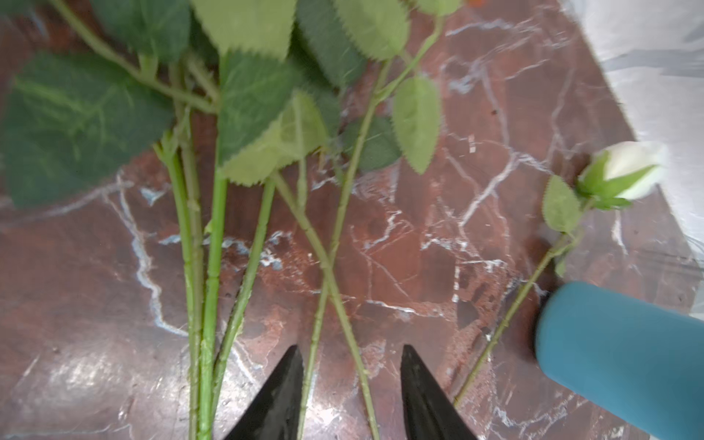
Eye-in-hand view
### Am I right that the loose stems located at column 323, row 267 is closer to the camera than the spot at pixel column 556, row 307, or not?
Yep.

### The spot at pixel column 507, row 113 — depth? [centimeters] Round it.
20 centimeters.

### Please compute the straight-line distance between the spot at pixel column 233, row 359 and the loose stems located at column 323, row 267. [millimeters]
65 millimeters.

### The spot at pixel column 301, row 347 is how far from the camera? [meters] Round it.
0.15 meters.

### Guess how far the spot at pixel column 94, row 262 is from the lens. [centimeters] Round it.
10 centimeters.

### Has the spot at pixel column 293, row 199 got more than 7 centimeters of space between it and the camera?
Yep.

